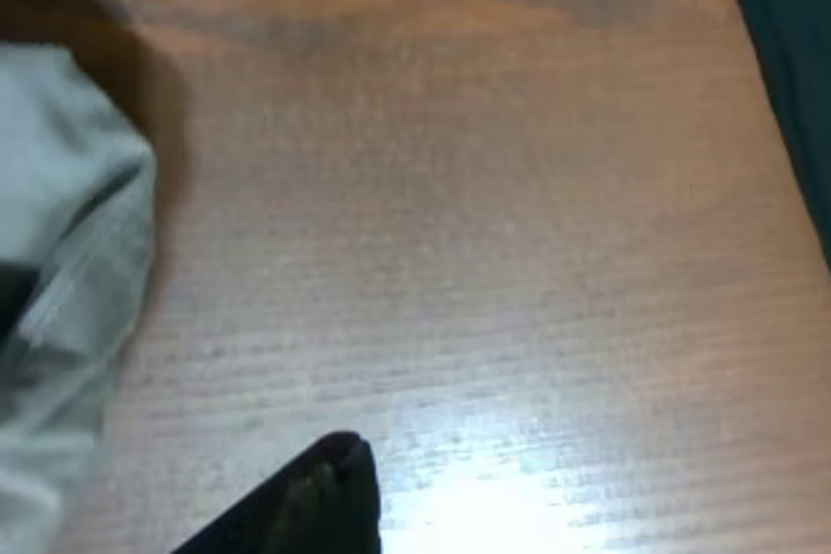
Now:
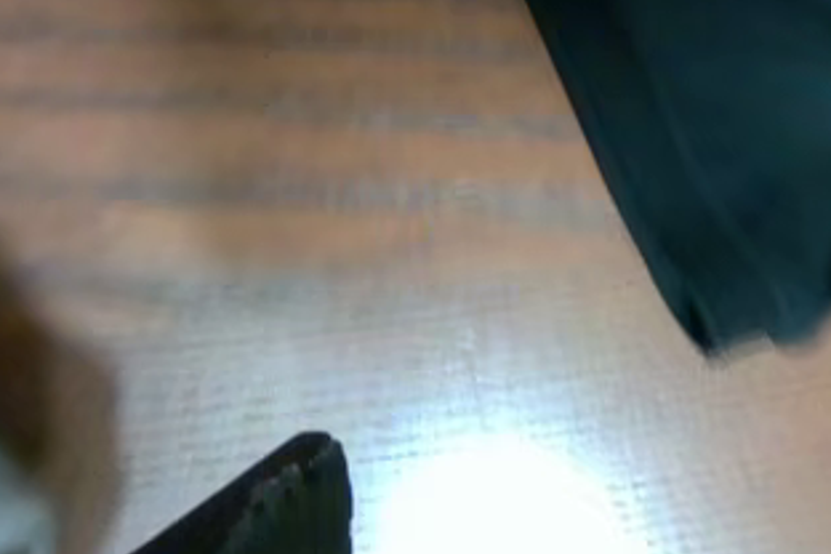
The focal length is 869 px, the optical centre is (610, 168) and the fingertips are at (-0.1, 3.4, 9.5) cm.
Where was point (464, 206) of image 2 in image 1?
out of view
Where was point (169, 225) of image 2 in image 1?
out of view
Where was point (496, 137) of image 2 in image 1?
out of view
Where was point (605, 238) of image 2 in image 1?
[552, 11]
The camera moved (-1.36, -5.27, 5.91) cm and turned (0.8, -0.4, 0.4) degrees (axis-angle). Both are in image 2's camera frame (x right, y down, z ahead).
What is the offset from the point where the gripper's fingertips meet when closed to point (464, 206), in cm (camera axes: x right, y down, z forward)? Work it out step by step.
Same point in image 1: out of view, so can't triangulate
Estimated depth ≈ 16.5 cm
Right of the camera = (x − centre x) × depth ÷ focal length = (464 − 610) × 16.5 ÷ 869 = -2.8 cm
Down from the camera = (y − centre y) × depth ÷ focal length = (206 − 168) × 16.5 ÷ 869 = 0.7 cm
Offset = (right, down, depth) − fingertips = (-2.8, 0.7, 16.5) − (-0.1, 3.4, 9.5) = (-2.7, -2.7, 7.0) cm
Would closing now pinch that exact spot? no
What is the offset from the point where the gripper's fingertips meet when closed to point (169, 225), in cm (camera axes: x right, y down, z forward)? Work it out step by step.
Same point in image 1: out of view, so can't triangulate
Estimated depth ≈ 15.2 cm
Right of the camera = (x − centre x) × depth ÷ focal length = (169 − 610) × 15.2 ÷ 869 = -7.7 cm
Down from the camera = (y − centre y) × depth ÷ focal length = (225 − 168) × 15.2 ÷ 869 = 1.0 cm
Offset = (right, down, depth) − fingertips = (-7.7, 1.0, 15.2) − (-0.1, 3.4, 9.5) = (-7.6, -2.4, 5.7) cm
Would closing now pinch that exact spot? no
